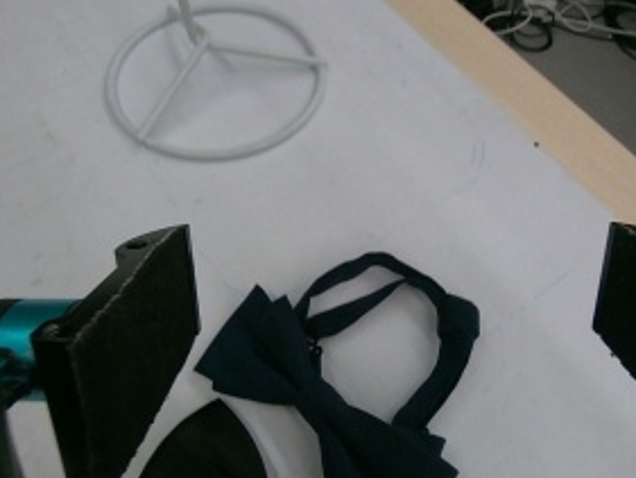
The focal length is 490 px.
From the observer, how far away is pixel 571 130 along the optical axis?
1.066ft

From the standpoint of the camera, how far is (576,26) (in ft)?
4.232

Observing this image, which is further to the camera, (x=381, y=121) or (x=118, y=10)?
(x=118, y=10)

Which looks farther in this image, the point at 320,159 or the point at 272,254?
the point at 320,159

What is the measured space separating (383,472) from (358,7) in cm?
30.7

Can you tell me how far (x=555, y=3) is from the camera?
132.4 centimetres

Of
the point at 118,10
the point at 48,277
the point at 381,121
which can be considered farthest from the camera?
the point at 118,10

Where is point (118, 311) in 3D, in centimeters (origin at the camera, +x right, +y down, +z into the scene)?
(-2.8, 1.0, 7.2)

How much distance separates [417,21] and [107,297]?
36.7cm

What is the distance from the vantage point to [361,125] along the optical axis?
0.299 m

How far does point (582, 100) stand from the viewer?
3.874ft

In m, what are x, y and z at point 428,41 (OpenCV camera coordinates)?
(0.077, -0.136, 0.334)

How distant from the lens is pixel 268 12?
0.345 m

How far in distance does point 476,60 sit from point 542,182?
126mm

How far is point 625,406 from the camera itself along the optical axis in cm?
21.8

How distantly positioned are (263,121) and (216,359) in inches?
5.84

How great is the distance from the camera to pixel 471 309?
0.736 feet

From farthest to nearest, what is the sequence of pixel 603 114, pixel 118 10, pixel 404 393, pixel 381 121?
pixel 603 114 > pixel 118 10 > pixel 381 121 > pixel 404 393

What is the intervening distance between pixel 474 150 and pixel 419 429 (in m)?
0.167

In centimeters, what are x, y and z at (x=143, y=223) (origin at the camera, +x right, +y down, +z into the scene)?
(-9.2, -0.8, 26.7)

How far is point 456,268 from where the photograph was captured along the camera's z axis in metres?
0.253

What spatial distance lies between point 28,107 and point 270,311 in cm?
20.9

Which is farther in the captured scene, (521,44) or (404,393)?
(521,44)
